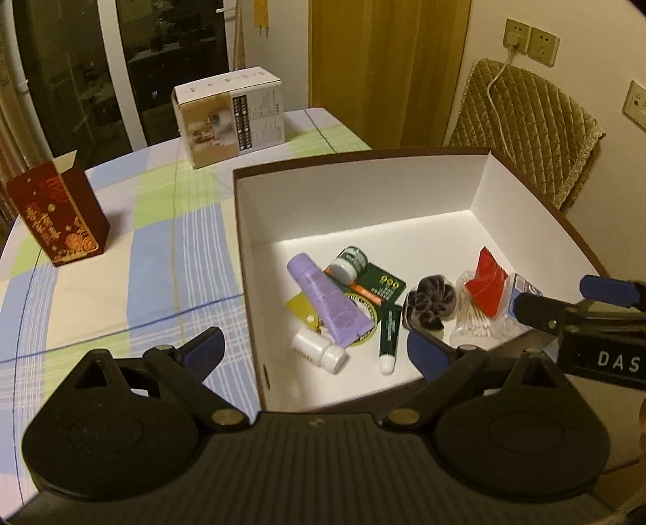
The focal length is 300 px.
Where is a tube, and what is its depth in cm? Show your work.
Location: (339, 314)
Edges: (287, 264), (359, 337)
Size in pixels = sqrt((359 - 287)^2 + (337 - 264)^2) = 103 px
True size ≈ 11.3 cm
Distance from the camera = focal length * true size / size in pixels = 300 * 11.3 / 103 = 32.9 cm
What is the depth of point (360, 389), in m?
0.268
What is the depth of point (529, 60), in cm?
51.1
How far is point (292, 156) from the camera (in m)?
0.537
